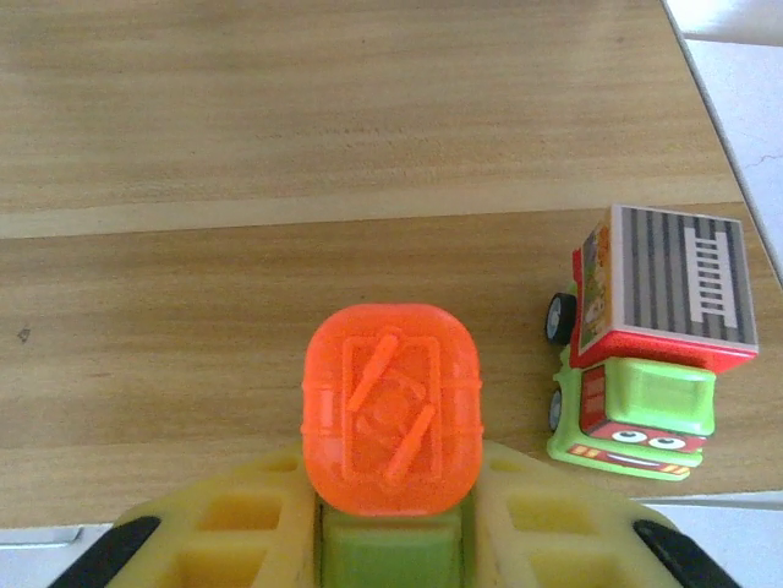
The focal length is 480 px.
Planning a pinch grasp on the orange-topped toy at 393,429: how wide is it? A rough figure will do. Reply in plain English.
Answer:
The estimated width of the orange-topped toy at 393,429 is 2 centimeters.
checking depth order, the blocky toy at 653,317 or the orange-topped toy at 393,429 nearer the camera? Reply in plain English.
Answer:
Of the blocky toy at 653,317 and the orange-topped toy at 393,429, the one in front from the camera's view is the orange-topped toy.
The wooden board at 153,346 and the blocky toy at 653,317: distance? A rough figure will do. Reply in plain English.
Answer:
Measured in 3D, the distance from the wooden board at 153,346 to the blocky toy at 653,317 is 12 centimeters.
